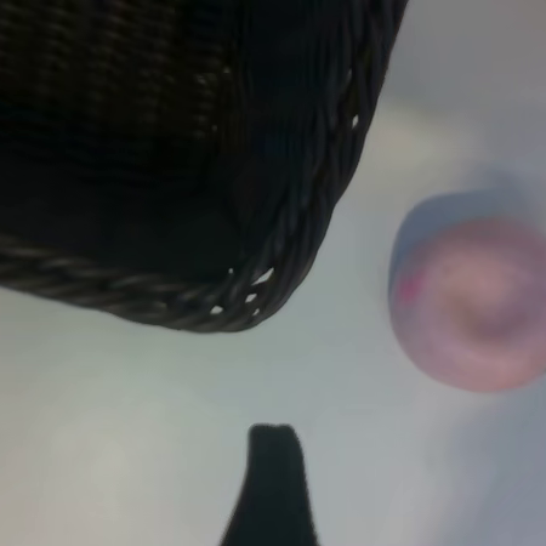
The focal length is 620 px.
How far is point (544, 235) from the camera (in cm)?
20.9
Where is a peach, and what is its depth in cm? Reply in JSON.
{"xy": [481, 303], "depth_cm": 19.1}
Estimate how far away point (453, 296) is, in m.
0.193
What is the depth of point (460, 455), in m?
0.216
